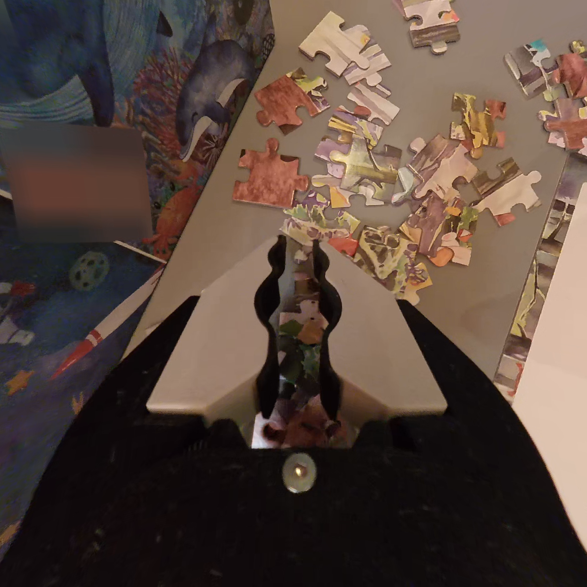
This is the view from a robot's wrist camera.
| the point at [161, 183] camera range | 13.2 cm |
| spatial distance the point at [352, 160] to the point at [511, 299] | 12.1 cm |
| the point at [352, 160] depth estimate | 16.7 cm |
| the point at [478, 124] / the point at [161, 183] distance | 18.7 cm |
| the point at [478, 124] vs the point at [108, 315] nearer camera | The point at [108, 315] |
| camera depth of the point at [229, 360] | 7.7 cm |
